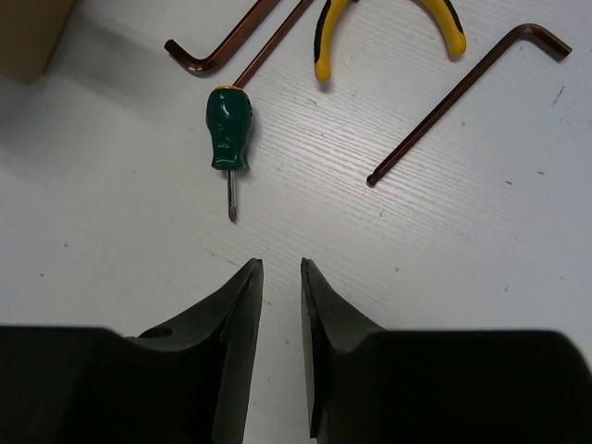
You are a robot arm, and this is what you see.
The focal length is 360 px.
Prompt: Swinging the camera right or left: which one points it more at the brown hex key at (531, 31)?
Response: right

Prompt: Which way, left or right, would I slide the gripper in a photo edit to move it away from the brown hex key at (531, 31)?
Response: left

